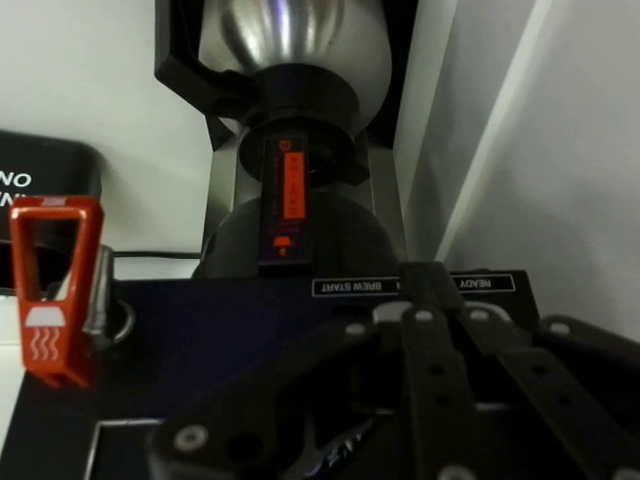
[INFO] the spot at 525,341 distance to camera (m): 0.12
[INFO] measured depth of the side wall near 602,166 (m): 0.27
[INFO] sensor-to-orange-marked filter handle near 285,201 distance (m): 0.24
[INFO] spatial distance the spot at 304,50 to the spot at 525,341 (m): 0.31
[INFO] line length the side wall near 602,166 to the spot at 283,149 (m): 0.18
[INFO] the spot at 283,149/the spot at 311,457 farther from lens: spot at 283,149
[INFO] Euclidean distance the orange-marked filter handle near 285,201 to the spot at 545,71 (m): 0.21
